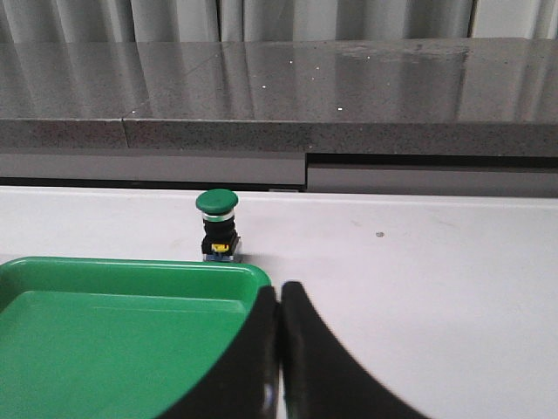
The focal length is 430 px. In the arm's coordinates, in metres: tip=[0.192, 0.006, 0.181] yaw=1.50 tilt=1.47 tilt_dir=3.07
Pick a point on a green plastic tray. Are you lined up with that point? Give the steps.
Green plastic tray: at (105, 338)
Where the gripper would land if lowered vertically: below the image
Error right in the image ≈ -0.142 m
Error up in the image ≈ 0.168 m
Image right, in the arm's axes = (cos(yaw), sin(yaw)) = (cos(1.50), sin(1.50)) = (0.071, 0.997)
Image up, in the arm's axes = (-sin(yaw), cos(yaw)) = (-0.997, 0.071)
Move = error right · image right + error up · image up = -0.142 · (0.071, 0.997) + 0.168 · (-0.997, 0.071) = (-0.178, -0.130) m
Goal = tip + move = (0.192, 0.006) + (-0.178, -0.130) = (0.014, -0.124) m
Length of the move = √((-0.178)² + (-0.130)²) = 0.220 m
Lined up (within 0.02 m)? 0.220 ≥ 0.02, so no
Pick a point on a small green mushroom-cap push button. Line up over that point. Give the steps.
Small green mushroom-cap push button: at (215, 201)
Where the gripper would land if lowered vertically: below the image
Error right in the image ≈ -0.060 m
Error up in the image ≈ 0.252 m
Image right, in the arm's axes = (cos(yaw), sin(yaw)) = (cos(1.50), sin(1.50)) = (0.071, 0.997)
Image up, in the arm's axes = (-sin(yaw), cos(yaw)) = (-0.997, 0.071)
Move = error right · image right + error up · image up = -0.060 · (0.071, 0.997) + 0.252 · (-0.997, 0.071) = (-0.256, -0.042) m
Goal = tip + move = (0.192, 0.006) + (-0.256, -0.042) = (-0.064, -0.036) m
Length of the move = √((-0.256)² + (-0.042)²) = 0.259 m
Lined up to begin with (within 0.02 m)? 0.259 ≥ 0.02, so no
